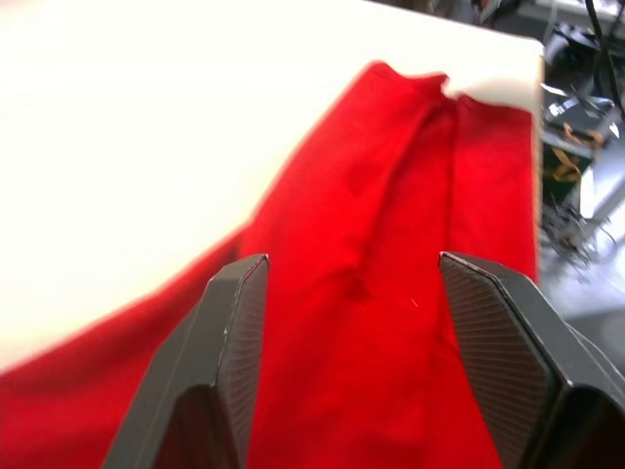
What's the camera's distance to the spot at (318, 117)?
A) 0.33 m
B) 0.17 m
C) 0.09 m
A
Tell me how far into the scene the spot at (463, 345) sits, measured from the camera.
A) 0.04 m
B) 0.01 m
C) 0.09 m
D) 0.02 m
C
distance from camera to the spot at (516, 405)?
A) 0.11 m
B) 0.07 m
B
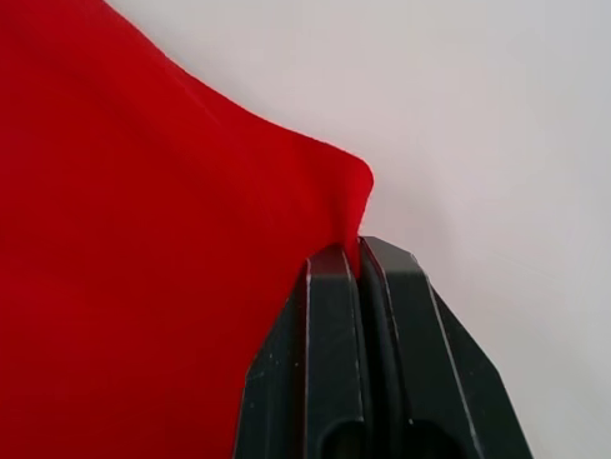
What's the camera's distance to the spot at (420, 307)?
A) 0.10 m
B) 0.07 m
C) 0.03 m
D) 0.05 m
B
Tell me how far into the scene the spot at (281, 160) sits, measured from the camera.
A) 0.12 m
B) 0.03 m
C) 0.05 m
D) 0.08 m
A
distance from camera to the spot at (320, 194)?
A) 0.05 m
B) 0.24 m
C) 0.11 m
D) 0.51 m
C
